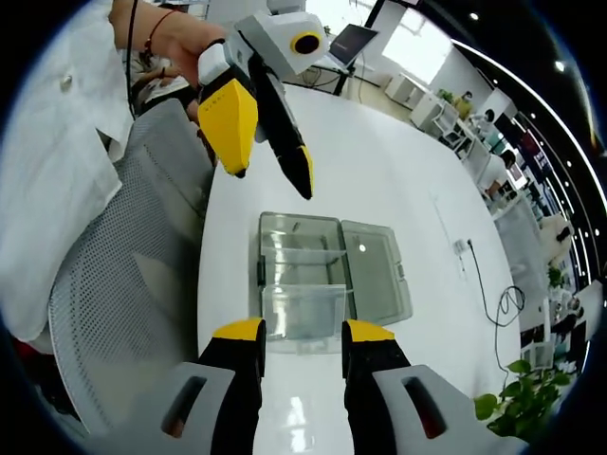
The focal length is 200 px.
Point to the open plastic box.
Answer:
(285, 248)

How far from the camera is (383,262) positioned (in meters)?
0.314

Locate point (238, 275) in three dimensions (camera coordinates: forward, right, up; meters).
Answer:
(0.260, -0.090, -0.060)

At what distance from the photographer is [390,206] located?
16.74 inches

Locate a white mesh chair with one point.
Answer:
(134, 284)

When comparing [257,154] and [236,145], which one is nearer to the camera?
[236,145]

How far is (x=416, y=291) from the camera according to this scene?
13.25 inches

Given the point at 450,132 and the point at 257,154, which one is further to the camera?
the point at 450,132

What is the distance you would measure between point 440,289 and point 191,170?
542mm

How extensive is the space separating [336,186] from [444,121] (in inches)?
138.43

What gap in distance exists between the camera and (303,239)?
0.316 m

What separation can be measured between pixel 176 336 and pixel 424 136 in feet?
3.852

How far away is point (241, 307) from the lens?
0.241 metres

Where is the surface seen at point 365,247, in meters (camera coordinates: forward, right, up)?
(0.314, 0.099, -0.026)

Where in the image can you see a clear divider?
(305, 311)

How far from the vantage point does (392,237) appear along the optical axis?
13.29 inches

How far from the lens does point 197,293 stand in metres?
0.231

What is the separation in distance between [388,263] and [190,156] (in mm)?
370

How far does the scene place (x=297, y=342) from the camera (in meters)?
0.201
